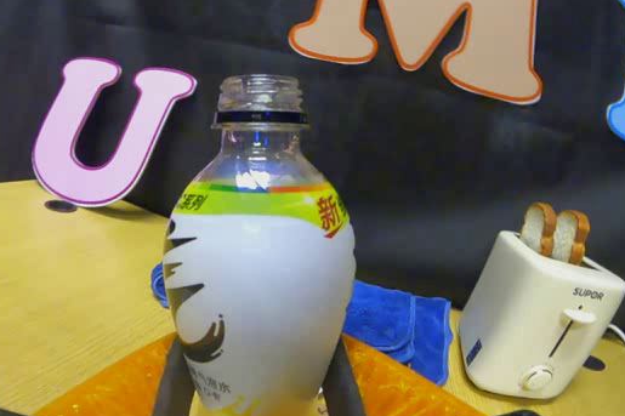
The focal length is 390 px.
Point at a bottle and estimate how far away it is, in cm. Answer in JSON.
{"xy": [257, 241], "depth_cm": 9.5}
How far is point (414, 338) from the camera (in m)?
0.386
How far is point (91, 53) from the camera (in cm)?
68.7
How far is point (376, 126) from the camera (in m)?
0.525
